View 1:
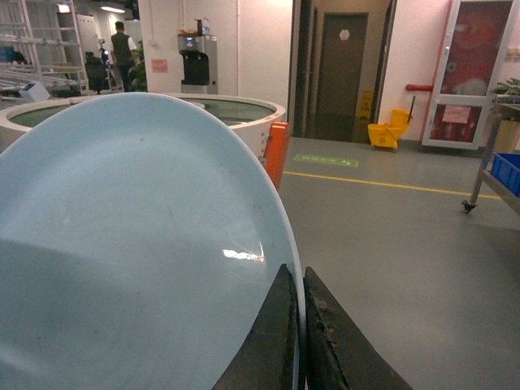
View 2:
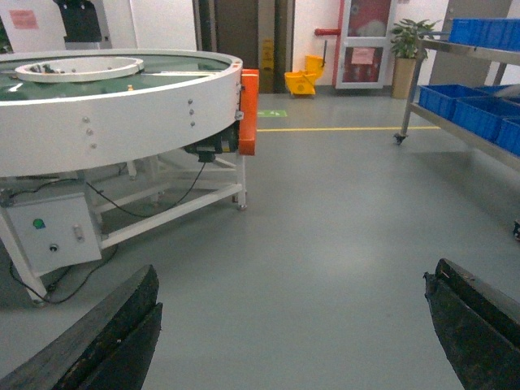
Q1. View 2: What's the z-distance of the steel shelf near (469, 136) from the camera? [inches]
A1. 83.8 inches.

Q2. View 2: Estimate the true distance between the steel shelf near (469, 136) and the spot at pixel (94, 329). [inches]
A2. 98.9 inches.

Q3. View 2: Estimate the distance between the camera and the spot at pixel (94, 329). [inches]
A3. 2.8 inches.

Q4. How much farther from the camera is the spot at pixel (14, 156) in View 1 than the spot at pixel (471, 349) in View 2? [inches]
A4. 2.5 inches.

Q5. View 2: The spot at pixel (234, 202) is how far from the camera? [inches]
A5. 83.0 inches.

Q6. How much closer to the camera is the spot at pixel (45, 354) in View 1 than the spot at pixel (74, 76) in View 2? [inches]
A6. 53.1 inches.

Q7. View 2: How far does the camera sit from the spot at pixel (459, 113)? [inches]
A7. 90.1 inches.

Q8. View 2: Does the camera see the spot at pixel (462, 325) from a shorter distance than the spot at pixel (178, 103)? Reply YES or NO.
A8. YES.

